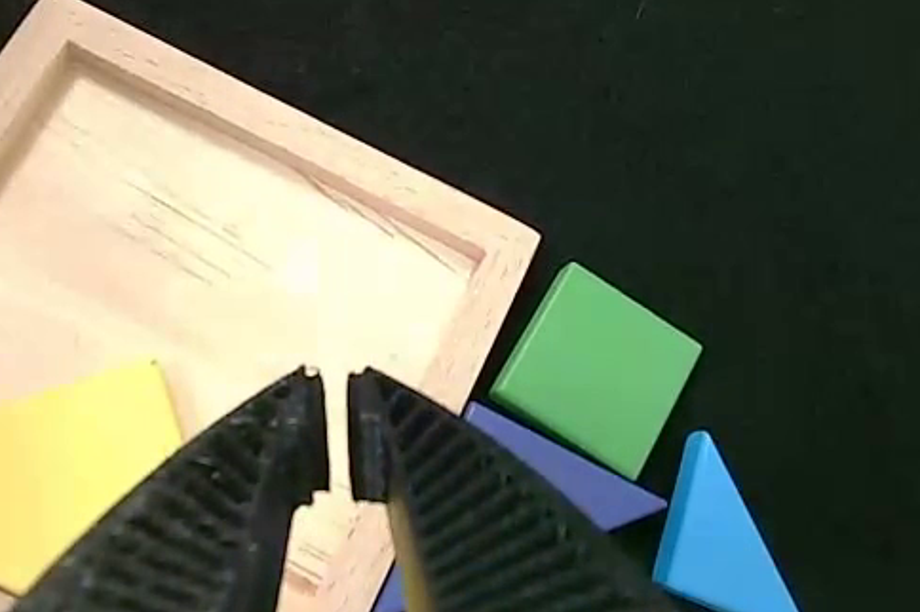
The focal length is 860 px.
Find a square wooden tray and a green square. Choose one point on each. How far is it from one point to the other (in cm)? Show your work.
Square wooden tray: at (118, 202), depth ≈ 18.6 cm
Green square: at (595, 369), depth ≈ 18.7 cm
Gap in the image plane ≈ 10.9 cm
Depth gap = 18.7 - 18.6 = 0.1 cm
Distance = √(gap in the image plane² + depth gap²) = √(10.9² + 0.1²) = 10.9 cm
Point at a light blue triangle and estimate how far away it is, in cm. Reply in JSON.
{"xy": [715, 559], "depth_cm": 18.2}
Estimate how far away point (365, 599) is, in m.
0.174
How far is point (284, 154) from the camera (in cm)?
19.2
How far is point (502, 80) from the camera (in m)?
0.211
